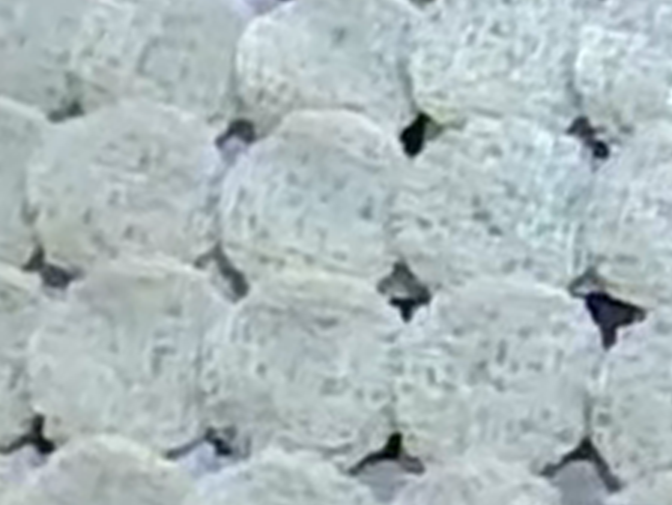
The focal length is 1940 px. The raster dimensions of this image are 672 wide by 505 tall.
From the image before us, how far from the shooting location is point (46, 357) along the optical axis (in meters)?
0.742

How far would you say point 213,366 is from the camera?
0.731 m

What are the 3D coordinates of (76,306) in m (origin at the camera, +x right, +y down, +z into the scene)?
(-0.096, 0.020, 0.748)

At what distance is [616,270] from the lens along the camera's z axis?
2.360 feet

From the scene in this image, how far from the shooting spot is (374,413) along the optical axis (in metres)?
0.714

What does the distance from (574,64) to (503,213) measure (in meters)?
0.069

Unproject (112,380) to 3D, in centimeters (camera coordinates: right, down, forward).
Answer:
(-8.2, 4.8, 73.5)

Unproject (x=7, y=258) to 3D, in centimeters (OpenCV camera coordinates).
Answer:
(-12.3, 0.3, 76.4)

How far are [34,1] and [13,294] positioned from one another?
5.26 inches

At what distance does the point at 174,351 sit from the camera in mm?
736

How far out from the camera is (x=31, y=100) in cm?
79.8

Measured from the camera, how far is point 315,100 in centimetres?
77.4

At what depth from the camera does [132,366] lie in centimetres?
73.6

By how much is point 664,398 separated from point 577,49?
150mm

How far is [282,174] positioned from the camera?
76.1 centimetres
